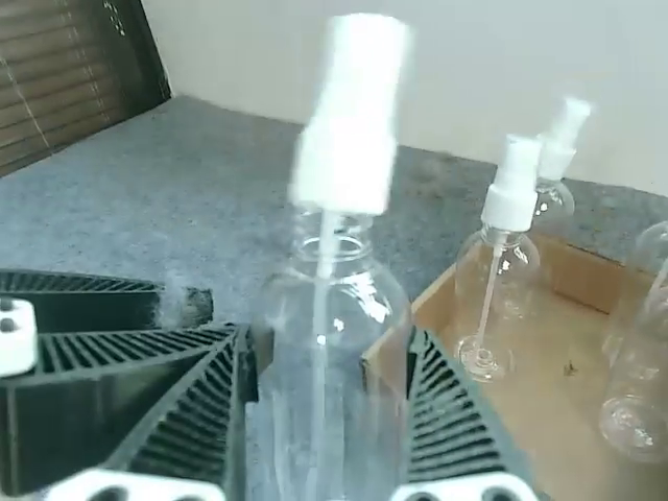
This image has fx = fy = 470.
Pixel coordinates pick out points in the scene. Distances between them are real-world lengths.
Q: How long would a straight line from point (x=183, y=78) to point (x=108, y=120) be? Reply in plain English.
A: It's about 118 millimeters.
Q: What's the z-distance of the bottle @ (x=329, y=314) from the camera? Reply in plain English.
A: Somewhere near 109 millimeters.
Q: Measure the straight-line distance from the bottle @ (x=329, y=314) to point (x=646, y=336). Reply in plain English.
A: They're about 266 millimeters apart.
